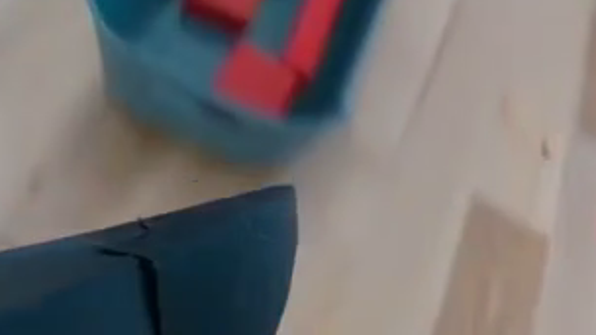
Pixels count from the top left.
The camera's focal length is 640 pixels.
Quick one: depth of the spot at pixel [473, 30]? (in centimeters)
Approx. 35.9 centimeters.
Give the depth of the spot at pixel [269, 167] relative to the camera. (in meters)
Approx. 0.278 meters.
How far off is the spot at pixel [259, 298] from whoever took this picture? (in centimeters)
Approx. 9.2 centimeters.
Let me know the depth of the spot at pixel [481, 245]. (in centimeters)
Approx. 29.9 centimeters.
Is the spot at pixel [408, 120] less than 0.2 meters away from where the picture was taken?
No.
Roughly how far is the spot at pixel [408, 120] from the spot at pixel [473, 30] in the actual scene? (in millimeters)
Approx. 85 millimeters.
